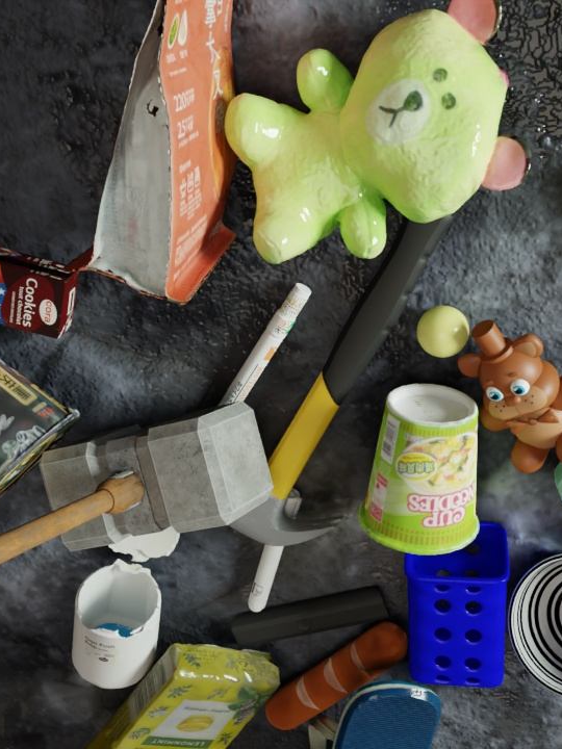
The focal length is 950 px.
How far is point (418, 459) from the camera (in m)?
0.701
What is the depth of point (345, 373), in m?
0.745
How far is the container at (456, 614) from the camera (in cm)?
81.4
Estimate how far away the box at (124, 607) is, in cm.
85.7
